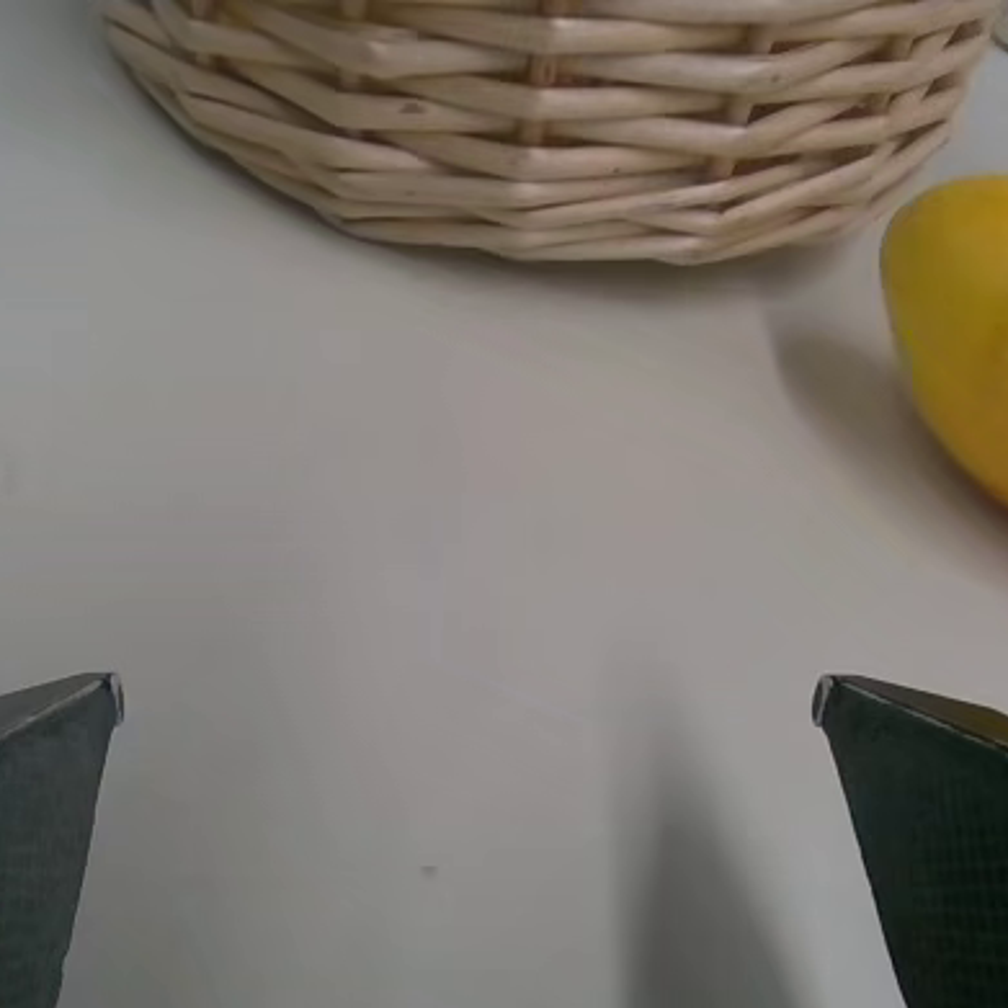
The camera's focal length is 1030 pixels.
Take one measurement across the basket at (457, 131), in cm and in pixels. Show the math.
Real size ≈ 15.0 cm
Endpoints: (186, 131), (947, 131)
Apparent size = 947 − 186 = 761 px
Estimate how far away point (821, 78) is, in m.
0.17
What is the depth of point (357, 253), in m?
0.20
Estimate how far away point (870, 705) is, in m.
0.09
